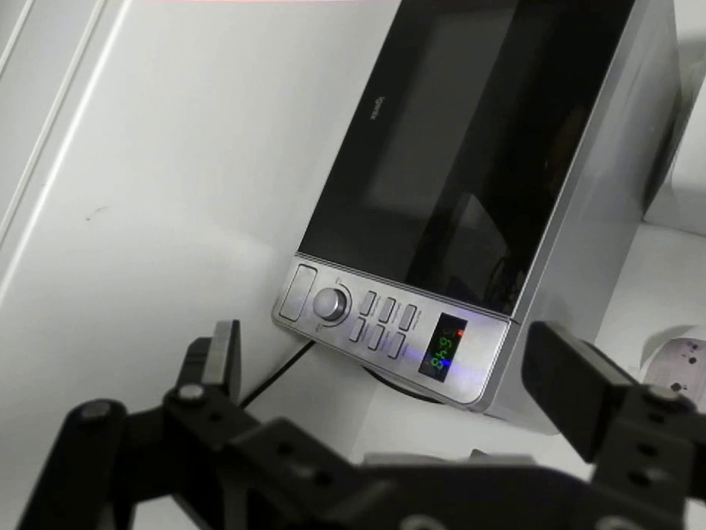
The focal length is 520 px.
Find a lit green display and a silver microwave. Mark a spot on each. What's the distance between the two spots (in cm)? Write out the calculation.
Lit green display: pixel (444, 348), depth ~ 43.7 cm
Silver microwave: pixel (590, 199), depth ~ 46.9 cm
Difference across the image ~ 19.1 cm
Depth difference = 46.9 - 43.7 = 3.2 cm
Distance = sqrt(difference across the image**2 + depth difference**2) = sqrt(19.1**2 + 3.2**2) = 19.4 cm
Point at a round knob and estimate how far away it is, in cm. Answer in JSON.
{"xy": [328, 304], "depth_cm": 51.2}
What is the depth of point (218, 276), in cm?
52.0
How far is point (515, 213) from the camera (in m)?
0.44
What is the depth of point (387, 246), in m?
0.50
